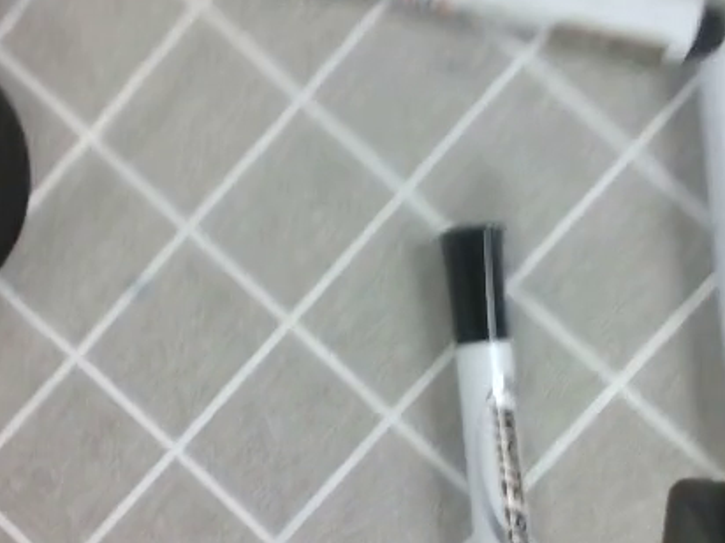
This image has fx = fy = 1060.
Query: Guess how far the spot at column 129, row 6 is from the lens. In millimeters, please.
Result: Around 308 mm
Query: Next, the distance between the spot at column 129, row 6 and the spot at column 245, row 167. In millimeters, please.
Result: Around 56 mm
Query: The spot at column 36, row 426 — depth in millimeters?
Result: Around 302 mm
